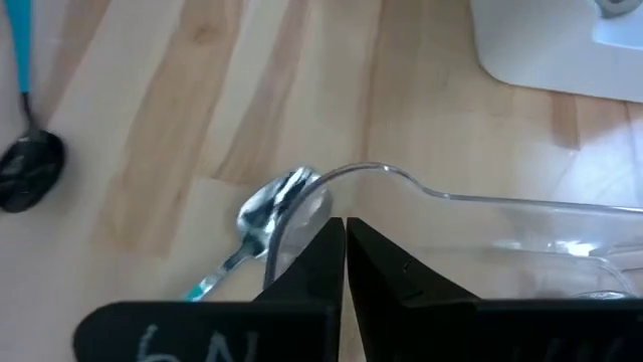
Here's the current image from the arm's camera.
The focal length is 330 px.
Input: How far does the camera sit from the light blue handle at 195,293 in cm? Answer in a sentence.
Output: The camera is separated from the light blue handle at 195,293 by 17.1 cm.
Input: What's the z-distance of the surface at 235,108 from the camera in cm? Tell me briefly.
Output: The scene depth at the surface at 235,108 is 20.8 cm.
Input: Looking at this photo, what's the depth of the surface at 26,303 in cm? Answer in a sentence.
Output: In this image, the depth of the surface at 26,303 is roughly 15.7 cm.
Input: Distance from camera to the surface at 567,43: does it exceed 9 cm? (Y/N)
Output: Y
Input: Report the depth value at the surface at 470,198. Measure in cm. Answer in a sentence.
Output: The distance between the lens and the surface at 470,198 is 21.5 cm.
Input: How far off is the surface at 275,174 from whoever took this picture in cm? Answer in a sentence.
Output: The distance from the camera to the surface at 275,174 is 19.9 cm.
Input: Check whether the distance from the camera to the surface at 465,107 is below 50 cm. (Y/N)
Output: Y
Input: At what distance from the camera does the surface at 620,169 appear in cm? Answer in a sentence.
Output: From the viewpoint of this photo, the surface at 620,169 is 24.4 cm away.
